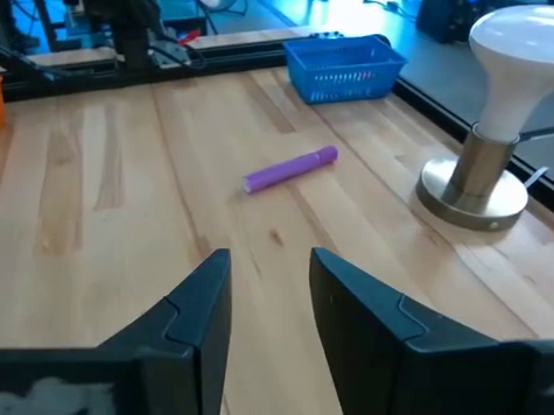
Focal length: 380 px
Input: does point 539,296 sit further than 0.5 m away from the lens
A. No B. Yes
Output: A
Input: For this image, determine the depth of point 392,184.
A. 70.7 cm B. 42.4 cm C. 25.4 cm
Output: B
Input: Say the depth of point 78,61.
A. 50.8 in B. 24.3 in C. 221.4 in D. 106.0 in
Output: B
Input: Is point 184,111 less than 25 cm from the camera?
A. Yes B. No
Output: B
